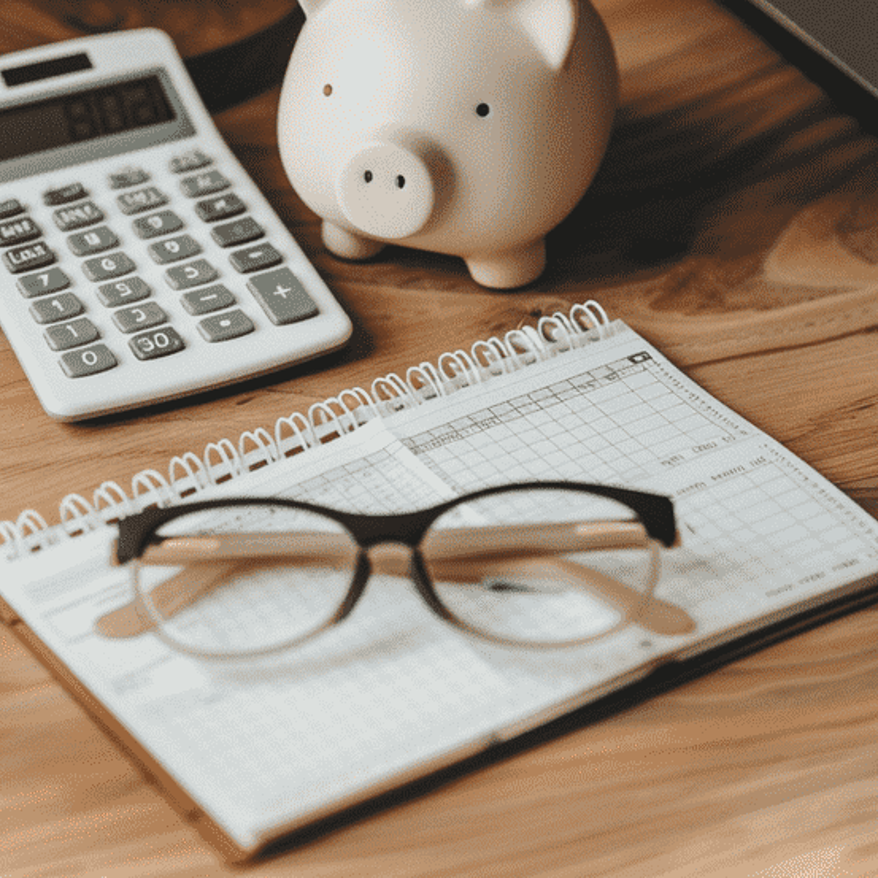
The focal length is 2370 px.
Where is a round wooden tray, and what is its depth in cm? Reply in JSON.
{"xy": [5, 18], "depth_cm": 77.3}
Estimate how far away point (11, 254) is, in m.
0.688
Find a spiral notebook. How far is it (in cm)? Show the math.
Position in the image: (392, 639)
Edge pixels: (56, 670), (818, 473)
Apparent size = √((818 − 56)² + (670 − 473)²) = 787 px
Actual size ≈ 19.8 cm
Depth = focal length × actual size ÷ apparent size = 2370 × 19.8 ÷ 787 = 59.6 cm
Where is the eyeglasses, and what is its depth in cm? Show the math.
Position in the image: (440, 548)
Edge pixels: (135, 577), (673, 543)
Apparent size = √((673 − 135)² + (577 − 543)²) = 539 px
Actual size ≈ 13.4 cm
Depth = focal length × actual size ÷ apparent size = 2370 × 13.4 ÷ 539 = 58.9 cm
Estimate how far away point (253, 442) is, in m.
0.651
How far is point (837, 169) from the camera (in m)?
0.755
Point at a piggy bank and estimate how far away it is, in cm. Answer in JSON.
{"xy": [440, 99], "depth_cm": 64.7}
